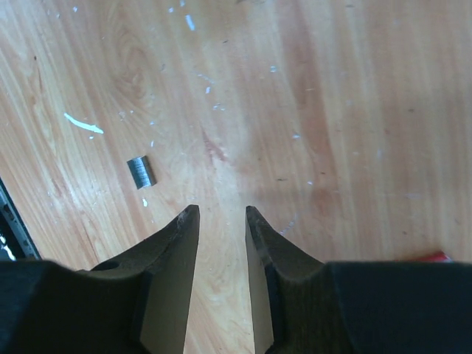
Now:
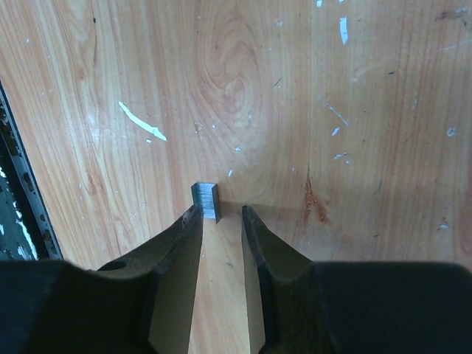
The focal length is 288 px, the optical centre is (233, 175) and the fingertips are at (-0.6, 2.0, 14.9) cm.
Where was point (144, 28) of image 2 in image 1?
[70, 54]
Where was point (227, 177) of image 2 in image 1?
[151, 147]
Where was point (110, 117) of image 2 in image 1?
[60, 127]
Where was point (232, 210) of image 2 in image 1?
[162, 173]
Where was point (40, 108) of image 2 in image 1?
[7, 136]
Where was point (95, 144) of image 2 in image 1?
[53, 152]
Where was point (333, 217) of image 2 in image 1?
[228, 154]
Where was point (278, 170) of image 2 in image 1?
[182, 130]
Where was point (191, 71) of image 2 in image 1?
[107, 76]
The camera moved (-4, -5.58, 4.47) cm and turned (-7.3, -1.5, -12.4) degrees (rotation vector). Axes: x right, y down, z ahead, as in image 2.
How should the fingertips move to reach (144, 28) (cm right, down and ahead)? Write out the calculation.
Same point in image 1: (70, 54)
Lens distortion: small
With the camera's turn undone = (70, 54) rotated by (7.3, 1.5, 12.4) degrees = (104, -24)
Parallax in y = -24 − 28 = -52 px
Pixels from centre = -24 − 175 = -199 px
Depth = (focal length × move down − pixels from centre × move ahead) ÷ parallax = (288 × (-5.58) − (-199) × 4.47) ÷ (-52) = (-1607.04 − (-889.53)) ÷ (-52) = -717.51 ÷ (-52) = 13.8 cm
Right of the camera = (x − centre x) × depth ÷ focal length = (144 − 233) × 13.8 ÷ 288 = -4.3 cm
Down from the camera = (y − centre y) × depth ÷ focal length = (28 − 175) × 13.8 ÷ 288 = -7.0 cm
Offset = (right, down, depth) − fingertips = (-4.3, -7.0, 13.8) − (-0.6, 2.0, 14.9) = (-3.7, -9.0, -1.1) cm
If I closed now, would that point be between the fingertips? no
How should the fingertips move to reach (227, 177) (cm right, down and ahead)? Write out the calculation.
Same point in image 1: (151, 147)
Lens distortion: small
With the camera's turn undone = (151, 147) rotated by (7.3, 1.5, 12.4) degrees = (169, 93)
Parallax in y = 93 − 177 = -84 px
Pixels from centre = 93 − 175 = -82 px
Depth = (focal length × move down − pixels from centre × move ahead) ÷ parallax = (288 × (-5.58) − (-82) × 4.47) ÷ (-84) = (-1607.04 − (-366.54)) ÷ (-84) = -1240.5 ÷ (-84) = 14.8 cm
Right of the camera = (x − centre x) × depth ÷ focal length = (227 − 233) × 14.8 ÷ 288 = -0.3 cm
Down from the camera = (y − centre y) × depth ÷ focal length = (177 − 175) × 14.8 ÷ 288 = 0.1 cm
Offset = (right, down, depth) − fingertips = (-0.3, 0.1, 14.8) − (-0.6, 2.0, 14.9) = (0.3, -1.9, -0.1) cm
If I closed now, would that point be between the fingertips? maybe
